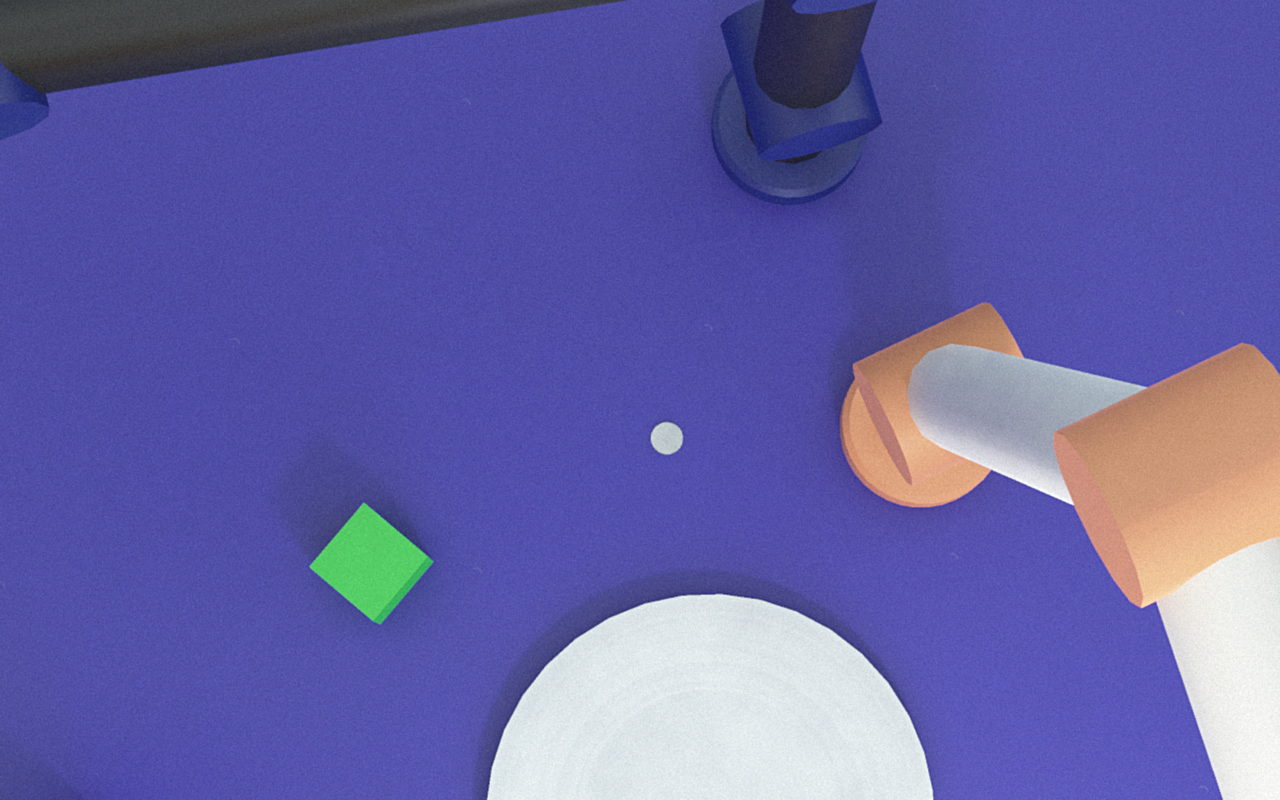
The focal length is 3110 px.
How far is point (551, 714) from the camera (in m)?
1.870
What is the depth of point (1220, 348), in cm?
190.9
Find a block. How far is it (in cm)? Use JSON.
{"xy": [371, 564], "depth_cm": 184.5}
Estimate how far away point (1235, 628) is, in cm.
119.0
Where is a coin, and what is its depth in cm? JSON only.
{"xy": [666, 438], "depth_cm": 190.1}
